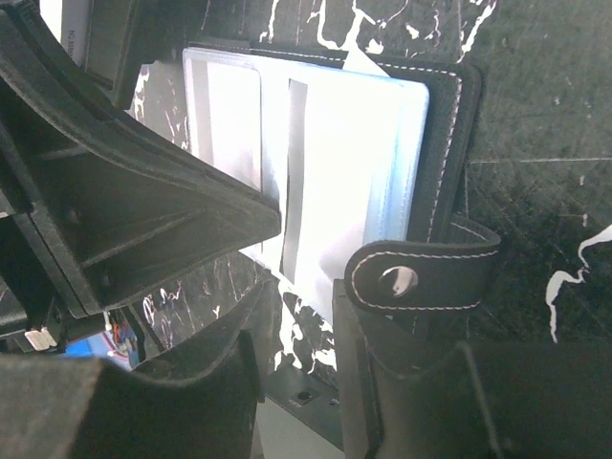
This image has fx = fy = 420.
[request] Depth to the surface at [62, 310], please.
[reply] 0.15 m, roughly.
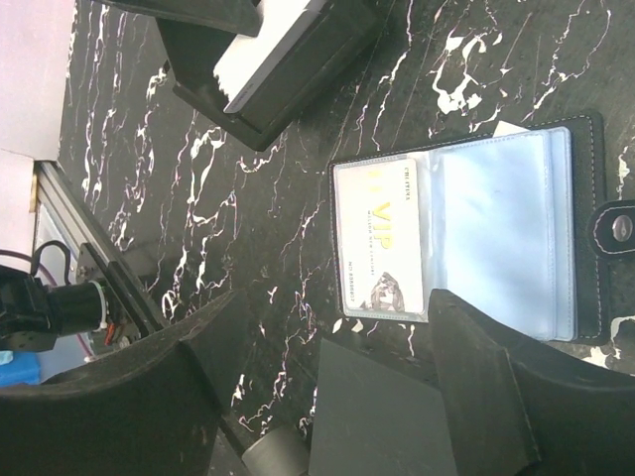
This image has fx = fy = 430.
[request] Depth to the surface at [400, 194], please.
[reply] 0.24 m, roughly.
